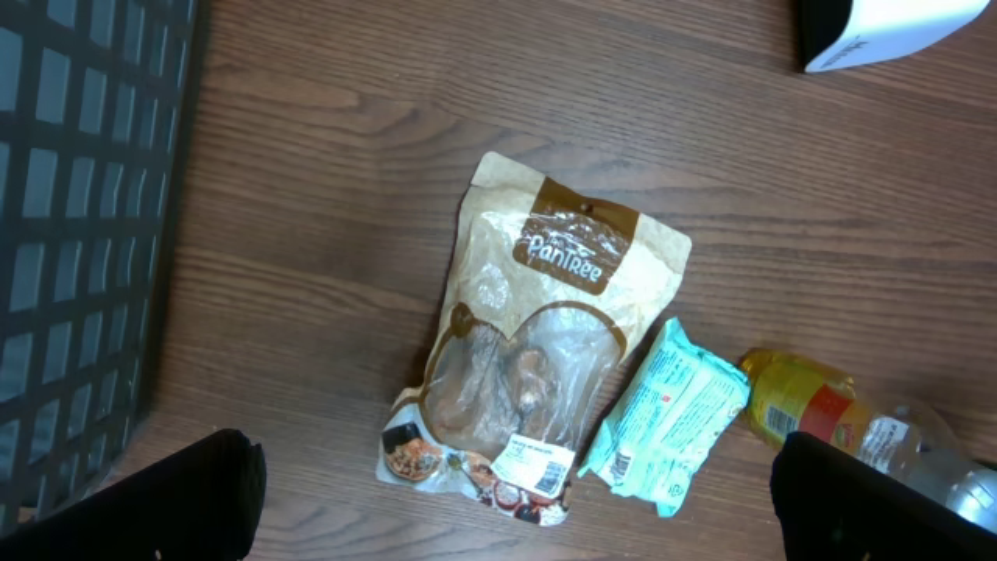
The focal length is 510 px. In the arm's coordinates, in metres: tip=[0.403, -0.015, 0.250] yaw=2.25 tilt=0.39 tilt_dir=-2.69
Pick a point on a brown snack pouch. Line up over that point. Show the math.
Brown snack pouch: pixel (569, 264)
Where the gripper would land: (468, 307)
Gap right in the picture ≈ 0.066 m
Gap up in the picture ≈ 0.026 m
Picture right, in the arm's axes = (cos(yaw), sin(yaw)) = (cos(2.25), sin(2.25)) = (-0.628, 0.778)
Picture up, in the arm's axes = (-sin(yaw), cos(yaw)) = (-0.778, -0.628)
Move = gap right * picture right + gap up * picture up = 0.066 * (-0.628, 0.778) + 0.026 * (-0.778, -0.628) = (-0.062, 0.035) m
New position = tip + move = (0.403, -0.015) + (-0.062, 0.035) = (0.341, 0.020) m
Length of the move = sqrt((-0.062)^2 + 0.035^2) = 0.071 m
Already lined up (within 0.02 m)? 0.071 >= 0.02, so no
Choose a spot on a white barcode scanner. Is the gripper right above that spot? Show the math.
White barcode scanner: pixel (857, 31)
Where the gripper would land: (468, 307)
Gap right in the picture ≈ 0.227 m
Gap up in the picture ≈ 0.165 m
Picture right, in the arm's axes = (cos(yaw), sin(yaw)) = (cos(2.25), sin(2.25)) = (-0.628, 0.778)
Picture up, in the arm's axes = (-sin(yaw), cos(yaw)) = (-0.778, -0.628)
Move = gap right * picture right + gap up * picture up = 0.227 * (-0.628, 0.778) + 0.165 * (-0.778, -0.628) = (-0.271, 0.073) m
New position = tip + move = (0.403, -0.015) + (-0.271, 0.073) = (0.132, 0.058) m
Length of the move = sqrt((-0.271)^2 + 0.073^2) = 0.281 m
Lined up (within 0.02 m)? 0.281 >= 0.02, so no
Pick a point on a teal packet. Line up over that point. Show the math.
Teal packet: pixel (683, 399)
Where the gripper would land: (468, 307)
Gap right in the picture ≈ 0.143 m
Gap up in the picture ≈ -0.063 m
Picture right, in the arm's axes = (cos(yaw), sin(yaw)) = (cos(2.25), sin(2.25)) = (-0.628, 0.778)
Picture up, in the arm's axes = (-sin(yaw), cos(yaw)) = (-0.778, -0.628)
Move = gap right * picture right + gap up * picture up = 0.143 * (-0.628, 0.778) + (-0.063) * (-0.778, -0.628) = (-0.041, 0.151) m
New position = tip + move = (0.403, -0.015) + (-0.041, 0.151) = (0.362, 0.136) m
Length of the move = sqrt((-0.041)^2 + 0.151^2) = 0.156 m
Already lined up (within 0.02 m)? 0.156 >= 0.02, so no
